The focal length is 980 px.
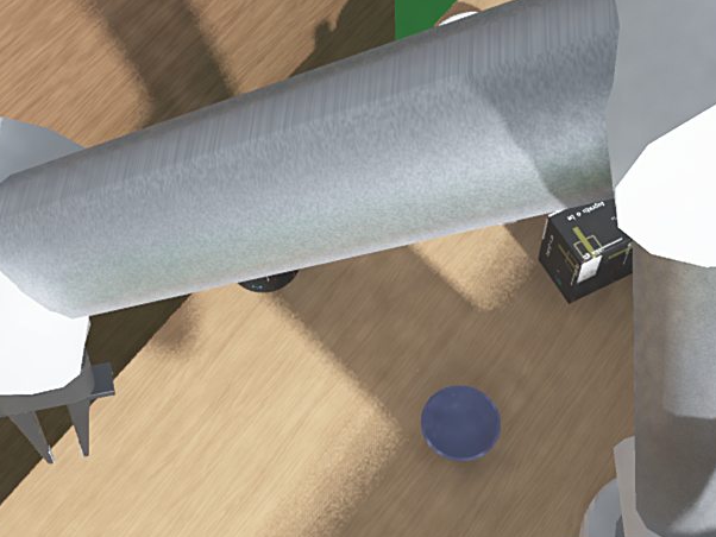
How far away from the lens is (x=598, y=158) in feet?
1.082

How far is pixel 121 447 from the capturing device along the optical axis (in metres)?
1.040

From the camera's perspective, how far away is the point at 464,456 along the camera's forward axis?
1001 millimetres

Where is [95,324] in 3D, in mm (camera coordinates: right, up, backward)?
(-365, -79, -1350)

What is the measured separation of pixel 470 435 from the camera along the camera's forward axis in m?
1.023

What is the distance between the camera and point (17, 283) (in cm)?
46.3

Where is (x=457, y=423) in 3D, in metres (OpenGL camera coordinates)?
(0.104, -0.163, -1.030)

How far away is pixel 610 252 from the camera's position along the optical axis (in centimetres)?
102.5

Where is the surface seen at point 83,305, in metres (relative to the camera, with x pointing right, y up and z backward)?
(-0.132, -0.018, -0.466)

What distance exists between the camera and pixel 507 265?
112.2 cm

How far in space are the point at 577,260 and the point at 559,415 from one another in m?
0.164

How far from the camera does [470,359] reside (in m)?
1.069

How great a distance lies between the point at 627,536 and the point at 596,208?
0.359m

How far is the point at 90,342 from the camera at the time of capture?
4.477 feet
